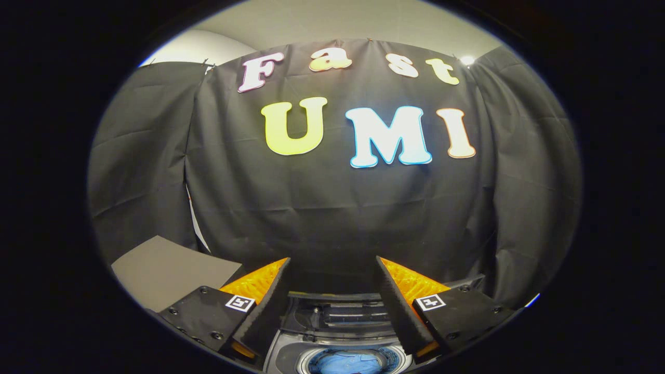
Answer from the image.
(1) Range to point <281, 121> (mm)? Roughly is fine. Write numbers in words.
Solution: Seven hundred eight millimetres.
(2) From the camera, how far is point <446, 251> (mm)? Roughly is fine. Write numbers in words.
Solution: Seven hundred four millimetres.
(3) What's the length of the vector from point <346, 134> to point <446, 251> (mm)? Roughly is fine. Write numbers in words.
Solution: Eight hundred twenty-three millimetres.
